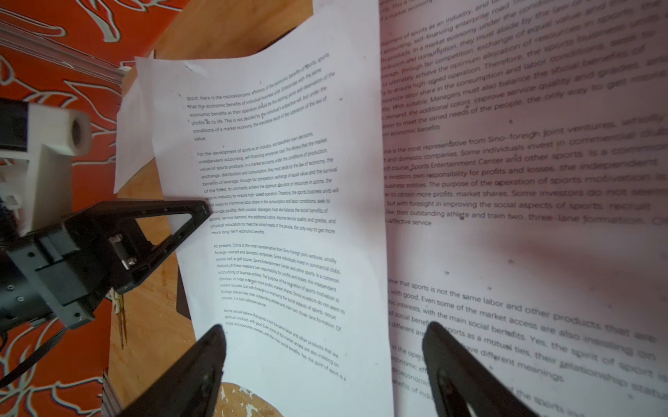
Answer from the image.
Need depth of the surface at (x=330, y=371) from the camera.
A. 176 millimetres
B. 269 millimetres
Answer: A. 176 millimetres
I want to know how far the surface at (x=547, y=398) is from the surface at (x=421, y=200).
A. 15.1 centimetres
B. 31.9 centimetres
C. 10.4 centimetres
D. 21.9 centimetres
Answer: C. 10.4 centimetres
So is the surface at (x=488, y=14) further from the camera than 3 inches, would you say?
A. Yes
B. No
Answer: A. Yes
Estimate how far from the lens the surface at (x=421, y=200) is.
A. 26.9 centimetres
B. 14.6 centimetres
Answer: B. 14.6 centimetres
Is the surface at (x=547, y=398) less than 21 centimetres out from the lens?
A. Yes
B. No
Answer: A. Yes
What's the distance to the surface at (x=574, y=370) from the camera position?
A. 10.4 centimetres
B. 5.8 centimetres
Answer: A. 10.4 centimetres
